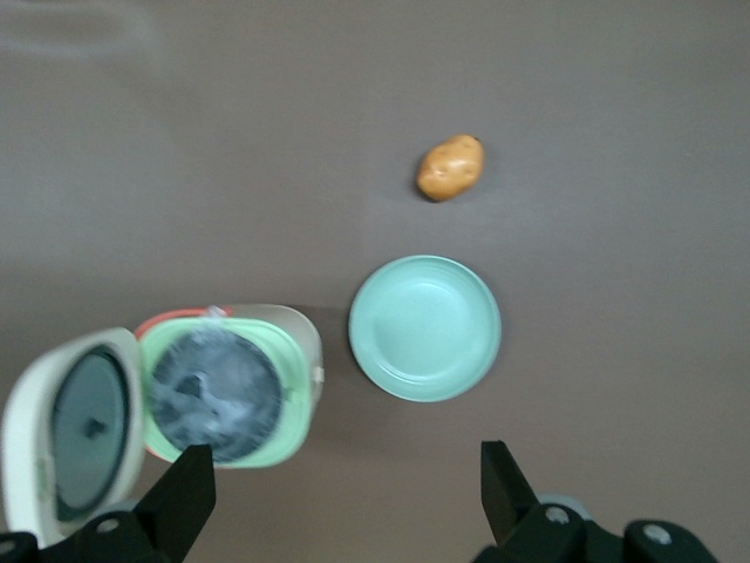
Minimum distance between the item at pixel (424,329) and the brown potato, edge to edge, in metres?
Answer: 0.07 meters
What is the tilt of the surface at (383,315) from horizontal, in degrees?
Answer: 3°
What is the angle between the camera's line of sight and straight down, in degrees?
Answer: 5°
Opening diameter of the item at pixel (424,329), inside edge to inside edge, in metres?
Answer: 0.19 meters
